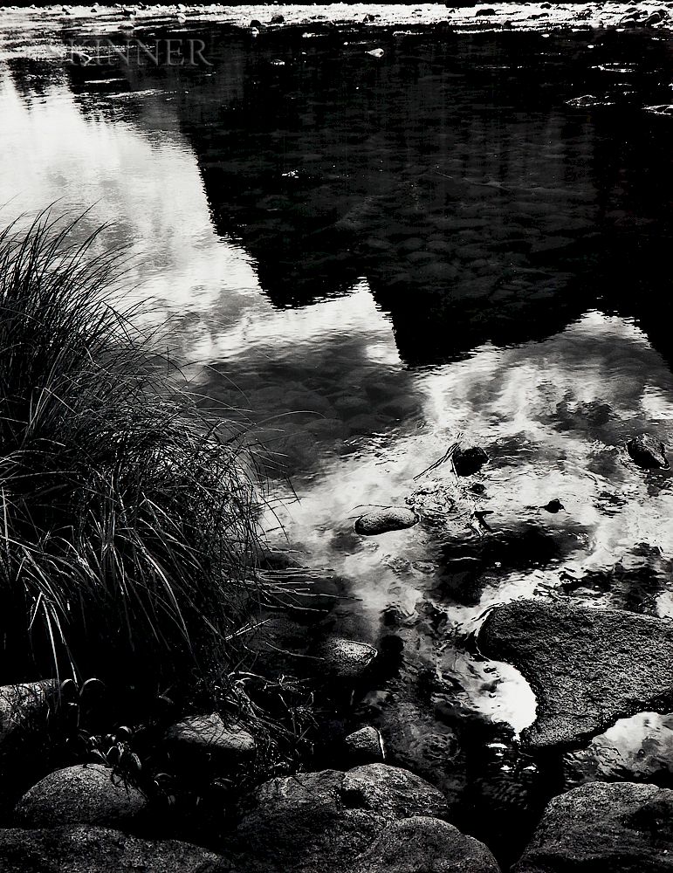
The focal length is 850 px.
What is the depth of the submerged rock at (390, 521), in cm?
346.5
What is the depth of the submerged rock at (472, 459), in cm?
386.3
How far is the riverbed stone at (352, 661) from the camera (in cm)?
274.2
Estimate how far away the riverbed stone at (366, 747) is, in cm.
240.2
